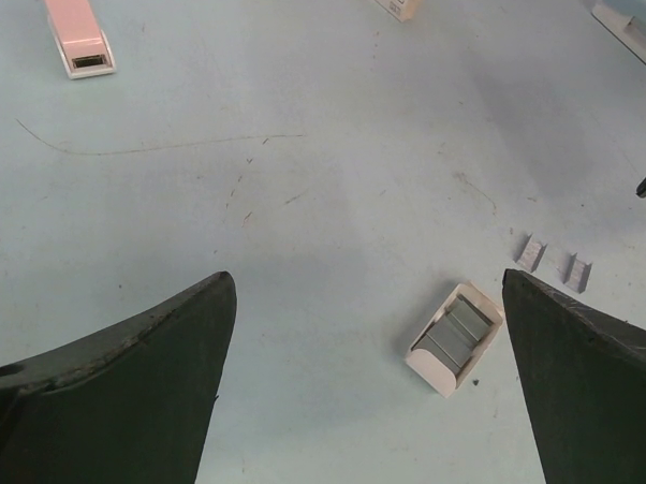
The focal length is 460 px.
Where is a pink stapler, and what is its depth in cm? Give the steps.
Location: (82, 43)
Edge pixels: (52, 28), (92, 14)
Span in the image = √((92 - 52)² + (28 - 14)²) = 42 px
Actual span ≈ 2.3 cm
Depth = focal length × actual span / span in the image = 460 × 2.3 / 42 = 25.2 cm
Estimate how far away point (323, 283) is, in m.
0.26
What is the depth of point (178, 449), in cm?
10.6
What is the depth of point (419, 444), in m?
0.23
